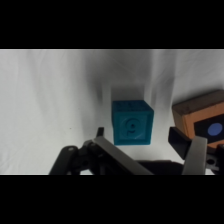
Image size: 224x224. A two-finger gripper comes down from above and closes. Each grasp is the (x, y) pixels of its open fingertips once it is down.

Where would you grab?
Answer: [[108, 132], [155, 108]]

